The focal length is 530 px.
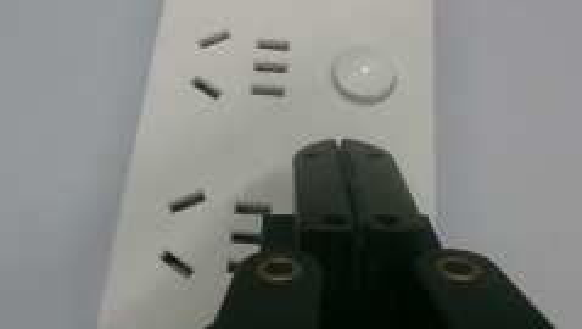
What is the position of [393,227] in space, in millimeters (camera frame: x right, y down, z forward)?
(15, 10, 79)

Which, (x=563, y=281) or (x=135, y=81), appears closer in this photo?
(x=563, y=281)

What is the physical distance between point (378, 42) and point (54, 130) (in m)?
0.10

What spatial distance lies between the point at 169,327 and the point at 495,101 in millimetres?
119

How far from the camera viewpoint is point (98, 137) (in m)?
0.16

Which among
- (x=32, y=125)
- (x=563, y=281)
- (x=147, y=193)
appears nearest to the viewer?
(x=147, y=193)

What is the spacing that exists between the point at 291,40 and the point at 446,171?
0.06 m

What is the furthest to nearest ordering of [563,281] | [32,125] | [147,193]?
1. [32,125]
2. [563,281]
3. [147,193]

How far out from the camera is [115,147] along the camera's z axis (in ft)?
0.52

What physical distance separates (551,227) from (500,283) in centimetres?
8.8

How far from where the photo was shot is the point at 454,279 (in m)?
0.07

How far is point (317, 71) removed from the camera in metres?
0.13

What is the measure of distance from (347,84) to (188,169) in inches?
1.69

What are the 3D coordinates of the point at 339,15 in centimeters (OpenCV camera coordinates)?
(1.3, -3.8, 14.0)

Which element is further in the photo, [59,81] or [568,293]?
[59,81]

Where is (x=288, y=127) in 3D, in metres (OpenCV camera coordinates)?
(0.000, -0.008, 0.127)

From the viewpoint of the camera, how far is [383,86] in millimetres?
129

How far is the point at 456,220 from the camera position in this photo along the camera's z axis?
14.8 centimetres

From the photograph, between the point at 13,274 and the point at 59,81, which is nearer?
the point at 13,274

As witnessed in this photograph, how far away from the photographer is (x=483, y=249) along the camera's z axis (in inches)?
5.67

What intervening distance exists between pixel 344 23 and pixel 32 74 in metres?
0.10

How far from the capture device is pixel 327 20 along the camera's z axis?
139 millimetres

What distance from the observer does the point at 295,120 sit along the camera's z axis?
0.418ft
